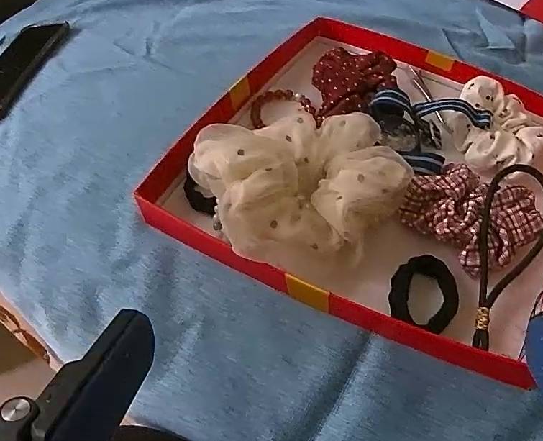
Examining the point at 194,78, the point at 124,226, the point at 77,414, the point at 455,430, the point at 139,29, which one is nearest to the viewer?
the point at 77,414

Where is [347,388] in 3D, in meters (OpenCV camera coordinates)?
(0.038, 0.089, 0.219)

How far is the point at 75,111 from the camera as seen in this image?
0.359m

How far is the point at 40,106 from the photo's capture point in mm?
368

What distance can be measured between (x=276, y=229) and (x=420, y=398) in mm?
119

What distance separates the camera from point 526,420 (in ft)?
0.641

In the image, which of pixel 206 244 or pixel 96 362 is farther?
pixel 206 244

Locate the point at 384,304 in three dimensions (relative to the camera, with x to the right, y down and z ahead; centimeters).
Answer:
(6.3, 4.8, 24.2)

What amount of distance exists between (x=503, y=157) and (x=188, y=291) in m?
0.231

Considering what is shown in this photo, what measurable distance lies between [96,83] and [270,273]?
0.268 m

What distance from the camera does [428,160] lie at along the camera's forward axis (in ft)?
0.899

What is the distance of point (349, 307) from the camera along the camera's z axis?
225 mm

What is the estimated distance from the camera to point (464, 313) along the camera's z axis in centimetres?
23.5

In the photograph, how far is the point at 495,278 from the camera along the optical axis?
0.241m

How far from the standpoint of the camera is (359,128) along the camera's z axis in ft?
0.875

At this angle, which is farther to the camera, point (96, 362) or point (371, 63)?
point (371, 63)

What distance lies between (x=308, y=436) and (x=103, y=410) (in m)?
0.148

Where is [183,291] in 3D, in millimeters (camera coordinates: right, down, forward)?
(-53, 42, 257)

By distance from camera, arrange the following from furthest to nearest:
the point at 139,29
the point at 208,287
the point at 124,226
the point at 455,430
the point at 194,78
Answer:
the point at 139,29 → the point at 194,78 → the point at 124,226 → the point at 208,287 → the point at 455,430

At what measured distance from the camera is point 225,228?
0.227 meters

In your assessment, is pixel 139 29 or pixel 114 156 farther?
pixel 139 29

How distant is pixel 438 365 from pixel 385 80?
0.212m

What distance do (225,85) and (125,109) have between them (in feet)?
0.296
